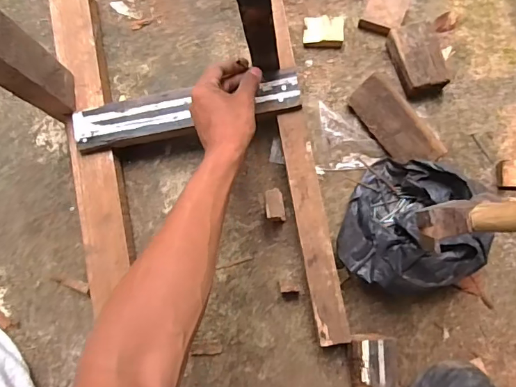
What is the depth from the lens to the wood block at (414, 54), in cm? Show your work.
Opposite edges: (405, 24), (429, 95)
Physical size parallel to the image plane ≈ 10.8 cm
Apparent size = sqrt((429 - 405)^2 + (95 - 24)^2) = 75 px
Focal length ≈ 450 px
Depth = focal length * physical size / apparent size = 450 * 10.8 / 75 = 64.8 cm
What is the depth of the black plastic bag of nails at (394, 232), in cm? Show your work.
Opposite edges: (337, 235), (494, 235)
Physical size parallel to the image plane ≈ 20.7 cm
Apparent size = 494 - 337 = 157 px
Depth = focal length * physical size / apparent size = 450 * 20.7 / 157 = 59.3 cm
